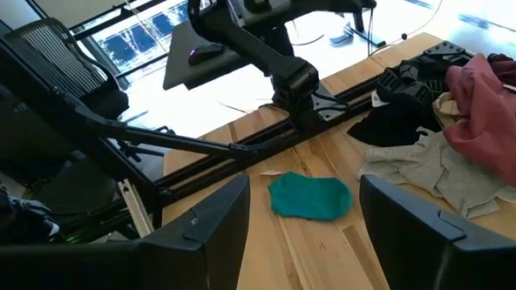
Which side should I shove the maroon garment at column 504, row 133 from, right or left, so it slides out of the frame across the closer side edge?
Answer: left
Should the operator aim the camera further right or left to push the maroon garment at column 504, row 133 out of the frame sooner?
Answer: left
